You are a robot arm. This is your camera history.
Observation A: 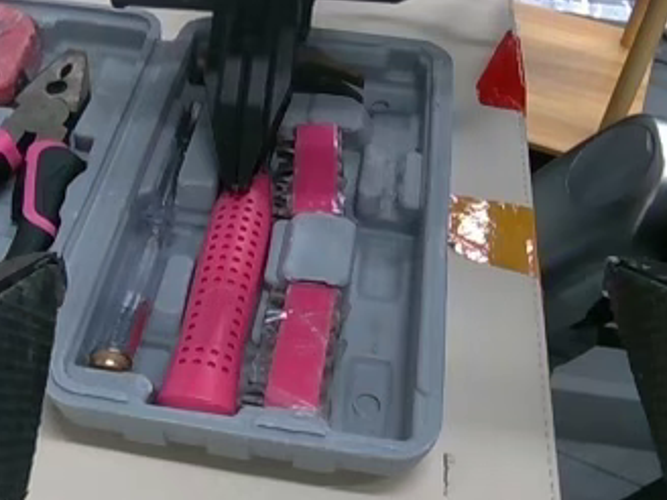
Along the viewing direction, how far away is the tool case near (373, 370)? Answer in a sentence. The scene depth at the tool case near (373, 370) is 25.3 cm.
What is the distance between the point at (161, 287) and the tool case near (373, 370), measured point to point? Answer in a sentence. The actual distance between the point at (161, 287) and the tool case near (373, 370) is close to 7.5 cm.
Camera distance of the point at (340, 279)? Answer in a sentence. Relative to the camera, the point at (340, 279) sits at a depth of 26.9 cm.
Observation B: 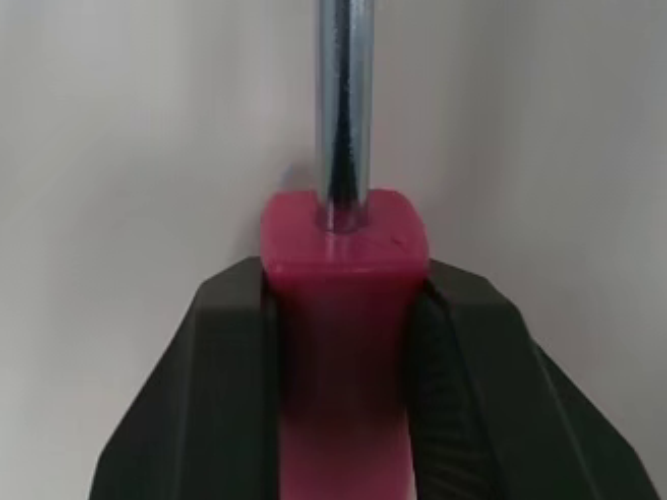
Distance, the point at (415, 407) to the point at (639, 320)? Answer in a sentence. As the crow flies, the point at (415, 407) to the point at (639, 320) is 3.5 cm.
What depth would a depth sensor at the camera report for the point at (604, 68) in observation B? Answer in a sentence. The point at (604, 68) in observation B sits 8.9 cm from the camera.
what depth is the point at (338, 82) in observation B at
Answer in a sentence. The range from the camera to the point at (338, 82) in observation B is 8.3 cm.
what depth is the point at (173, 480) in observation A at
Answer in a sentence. The point at (173, 480) in observation A appears at a camera distance of 23.0 cm.
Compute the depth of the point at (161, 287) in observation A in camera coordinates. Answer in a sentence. The scene depth at the point at (161, 287) in observation A is 26.8 cm.
